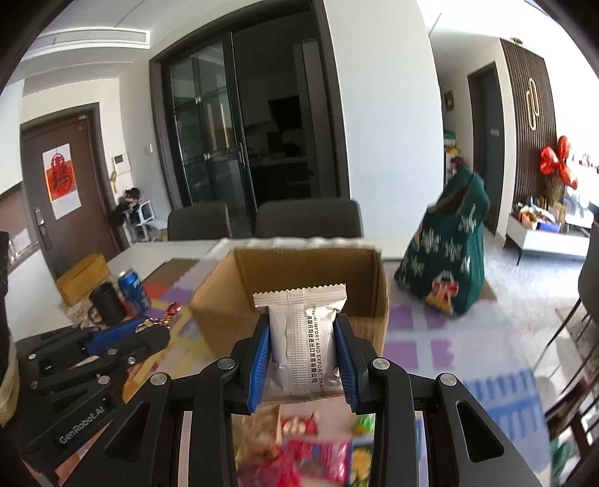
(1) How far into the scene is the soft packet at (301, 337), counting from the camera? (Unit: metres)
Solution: 0.097
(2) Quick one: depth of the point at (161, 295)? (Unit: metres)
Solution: 0.537
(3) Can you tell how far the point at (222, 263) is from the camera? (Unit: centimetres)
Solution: 33.1
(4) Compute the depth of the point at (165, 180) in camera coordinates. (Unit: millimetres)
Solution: 1674
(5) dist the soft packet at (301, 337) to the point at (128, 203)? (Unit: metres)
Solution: 2.330
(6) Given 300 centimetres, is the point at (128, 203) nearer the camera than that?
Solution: yes
